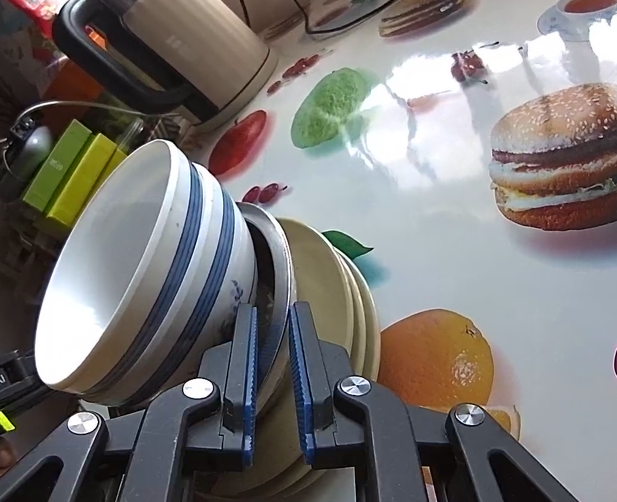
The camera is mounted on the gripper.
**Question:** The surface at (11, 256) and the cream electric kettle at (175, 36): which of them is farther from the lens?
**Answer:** surface at (11, 256)

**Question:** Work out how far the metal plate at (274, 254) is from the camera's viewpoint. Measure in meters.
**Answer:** 0.140

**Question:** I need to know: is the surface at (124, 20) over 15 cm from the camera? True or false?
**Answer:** True

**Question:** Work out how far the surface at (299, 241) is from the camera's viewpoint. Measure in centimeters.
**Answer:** 17.9

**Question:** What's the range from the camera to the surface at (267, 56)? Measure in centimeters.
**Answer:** 40.3

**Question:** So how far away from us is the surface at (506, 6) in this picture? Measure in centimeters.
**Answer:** 20.3

